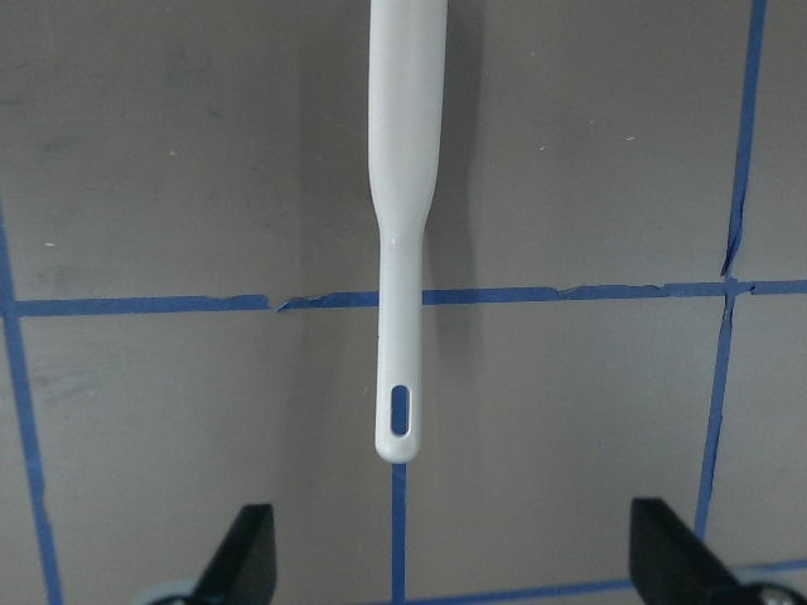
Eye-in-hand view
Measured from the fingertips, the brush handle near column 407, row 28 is 0.24 meters away.
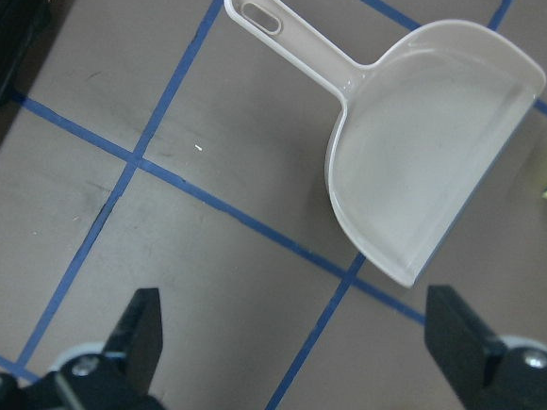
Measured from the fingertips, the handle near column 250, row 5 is 0.32 meters away.
